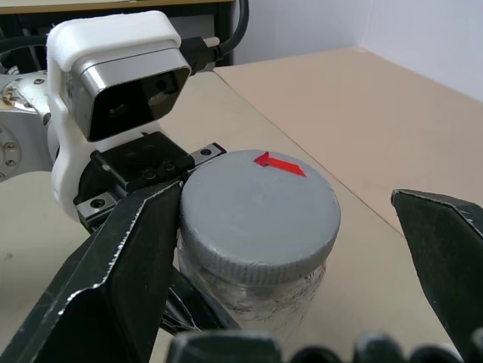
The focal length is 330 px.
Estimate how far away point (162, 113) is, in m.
0.153
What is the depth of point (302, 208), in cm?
9.6
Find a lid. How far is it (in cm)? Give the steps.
Position in the image: (260, 220)
Edge pixels: (181, 221), (339, 213)
Apparent size = √((339 - 181)² + (221 - 213)²) = 158 px
Real size ≈ 4.5 cm
Distance from the camera = focal length · real size / apparent size = 330 · 4.5 / 158 = 9.4 cm
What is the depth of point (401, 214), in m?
0.096
